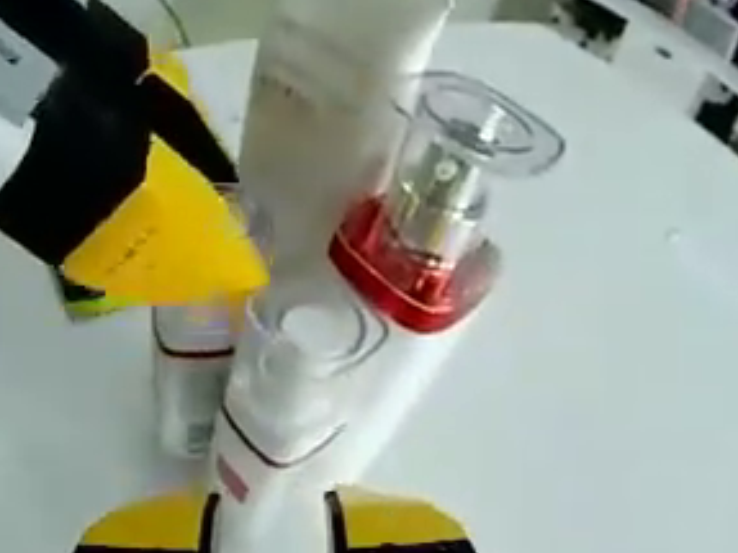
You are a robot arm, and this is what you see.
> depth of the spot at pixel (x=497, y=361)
It's 0.298 metres away.
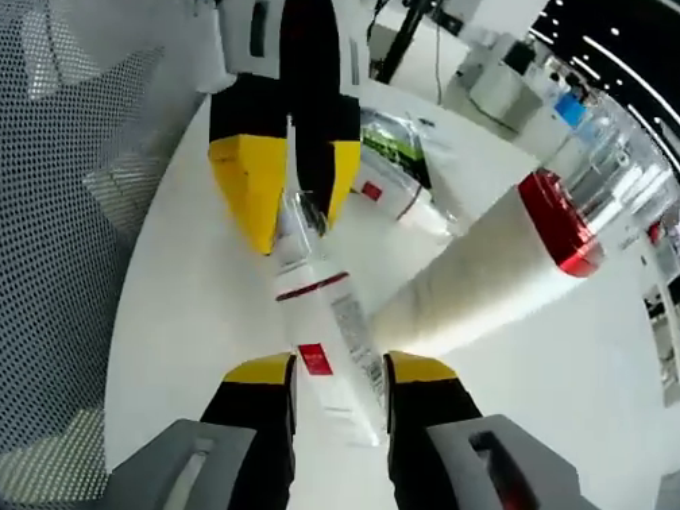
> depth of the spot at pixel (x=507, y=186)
It's 0.355 metres away.
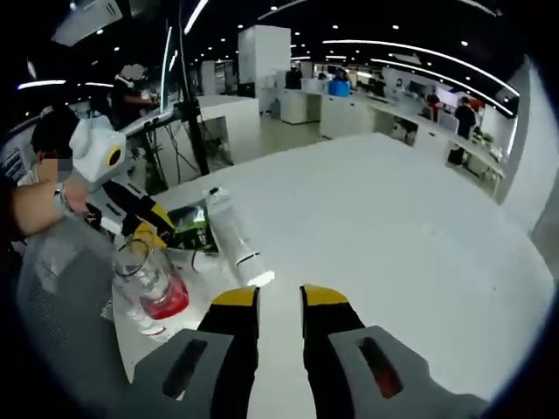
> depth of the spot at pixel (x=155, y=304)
It's 0.088 metres away.
